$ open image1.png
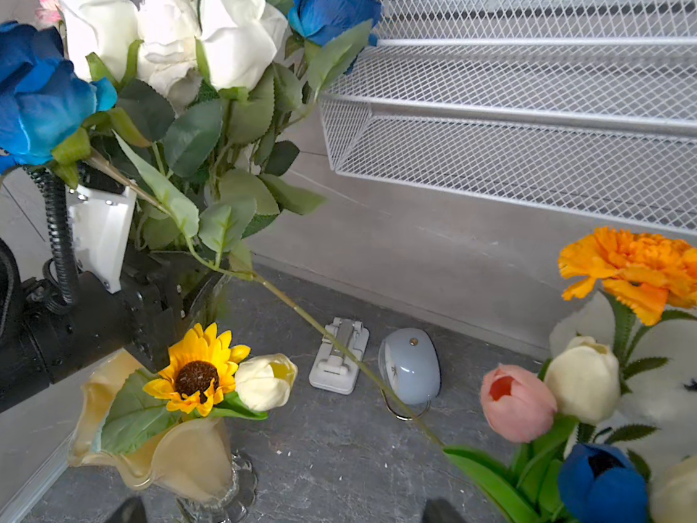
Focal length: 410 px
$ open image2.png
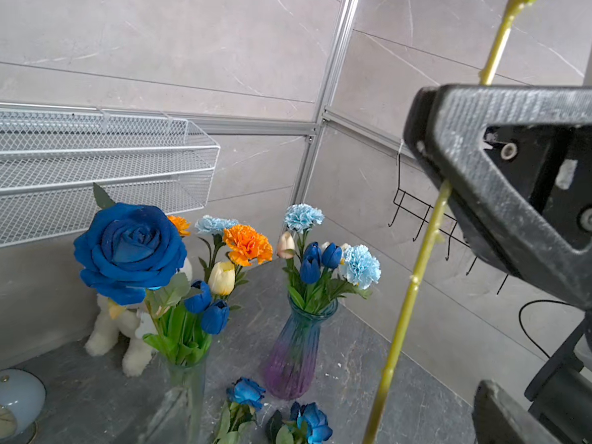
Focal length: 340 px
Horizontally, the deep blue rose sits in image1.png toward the left.
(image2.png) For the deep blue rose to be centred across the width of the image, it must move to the right.
